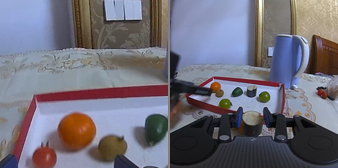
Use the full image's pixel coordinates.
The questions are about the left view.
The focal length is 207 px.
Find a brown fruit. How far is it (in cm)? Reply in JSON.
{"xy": [112, 148], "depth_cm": 20.5}
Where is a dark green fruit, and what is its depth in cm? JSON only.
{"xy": [156, 127], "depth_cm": 22.2}
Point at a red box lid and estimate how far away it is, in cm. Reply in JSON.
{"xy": [127, 91], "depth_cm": 29.1}
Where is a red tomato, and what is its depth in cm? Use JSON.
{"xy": [44, 159], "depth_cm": 20.5}
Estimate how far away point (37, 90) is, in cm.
38.6
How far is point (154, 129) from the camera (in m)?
0.222
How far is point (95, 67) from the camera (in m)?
0.460
